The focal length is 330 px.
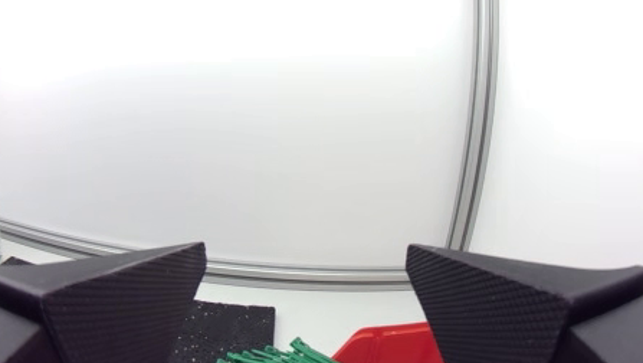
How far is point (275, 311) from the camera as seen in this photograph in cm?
53.9

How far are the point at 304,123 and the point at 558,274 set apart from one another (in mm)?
561

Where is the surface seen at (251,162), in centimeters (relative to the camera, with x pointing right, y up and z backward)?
(-13.1, 3.6, -59.9)

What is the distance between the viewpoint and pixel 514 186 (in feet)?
1.64

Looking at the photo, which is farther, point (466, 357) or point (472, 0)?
point (472, 0)

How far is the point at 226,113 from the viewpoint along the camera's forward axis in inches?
22.53

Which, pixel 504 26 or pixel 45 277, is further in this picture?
pixel 504 26

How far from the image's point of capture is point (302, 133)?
0.60 m

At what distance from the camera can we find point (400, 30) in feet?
1.85

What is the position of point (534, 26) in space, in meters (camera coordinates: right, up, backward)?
(0.360, 0.253, -0.417)

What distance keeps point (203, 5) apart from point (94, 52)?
0.829 feet

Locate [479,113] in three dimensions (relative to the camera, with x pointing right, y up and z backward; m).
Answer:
(0.311, 0.130, -0.578)

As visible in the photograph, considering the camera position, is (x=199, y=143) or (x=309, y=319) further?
(x=199, y=143)

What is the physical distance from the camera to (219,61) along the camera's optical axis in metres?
0.55

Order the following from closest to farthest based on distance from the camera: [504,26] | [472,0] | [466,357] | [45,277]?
[45,277] < [466,357] < [504,26] < [472,0]

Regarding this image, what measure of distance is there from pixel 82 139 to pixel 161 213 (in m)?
0.24

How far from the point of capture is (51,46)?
1.597ft

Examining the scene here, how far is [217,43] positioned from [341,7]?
0.24 metres

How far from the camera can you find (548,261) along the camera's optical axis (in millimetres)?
395

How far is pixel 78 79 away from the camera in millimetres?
517

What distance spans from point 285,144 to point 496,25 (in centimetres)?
48.1

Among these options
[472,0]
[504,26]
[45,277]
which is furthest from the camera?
[472,0]

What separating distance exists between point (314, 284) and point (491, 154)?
43.0 cm
